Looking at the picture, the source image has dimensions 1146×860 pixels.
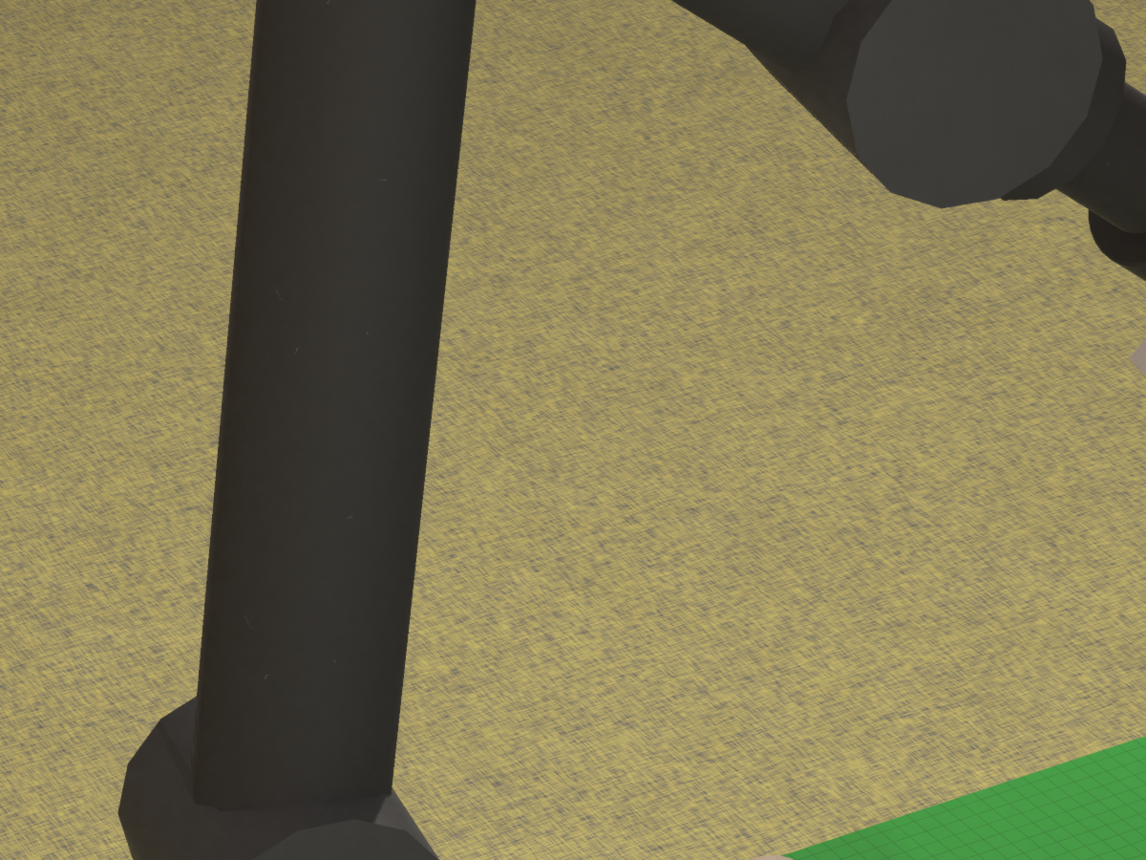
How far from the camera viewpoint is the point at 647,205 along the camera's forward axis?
4.32 m

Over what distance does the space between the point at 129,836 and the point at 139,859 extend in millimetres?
10

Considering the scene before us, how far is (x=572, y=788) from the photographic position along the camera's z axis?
348.6 centimetres

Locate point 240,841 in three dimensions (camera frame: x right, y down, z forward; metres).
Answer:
(-0.113, 0.140, 1.677)

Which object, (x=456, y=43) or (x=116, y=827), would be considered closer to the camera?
(x=456, y=43)

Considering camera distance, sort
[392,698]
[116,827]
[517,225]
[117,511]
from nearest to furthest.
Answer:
[392,698], [116,827], [117,511], [517,225]

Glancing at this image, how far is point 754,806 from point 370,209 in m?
1.92

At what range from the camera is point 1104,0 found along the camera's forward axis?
4737mm

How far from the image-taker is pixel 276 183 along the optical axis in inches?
62.59

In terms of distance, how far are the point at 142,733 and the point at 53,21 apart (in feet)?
4.20

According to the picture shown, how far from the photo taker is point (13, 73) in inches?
179.21

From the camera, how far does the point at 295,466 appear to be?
1627 mm

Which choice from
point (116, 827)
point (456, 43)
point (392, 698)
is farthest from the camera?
point (116, 827)

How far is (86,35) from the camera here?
462.9 centimetres

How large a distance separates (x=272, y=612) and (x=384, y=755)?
7.6cm

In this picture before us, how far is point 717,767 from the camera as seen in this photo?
3513 millimetres

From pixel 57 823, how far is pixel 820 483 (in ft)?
2.46

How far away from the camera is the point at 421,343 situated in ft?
5.33

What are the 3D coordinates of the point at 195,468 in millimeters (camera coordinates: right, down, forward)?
(-299, 31, 3891)

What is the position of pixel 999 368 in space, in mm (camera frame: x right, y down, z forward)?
(352, -51, 4061)

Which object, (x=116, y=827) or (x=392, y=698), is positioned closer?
(x=392, y=698)

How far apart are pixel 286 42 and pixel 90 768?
77.96 inches
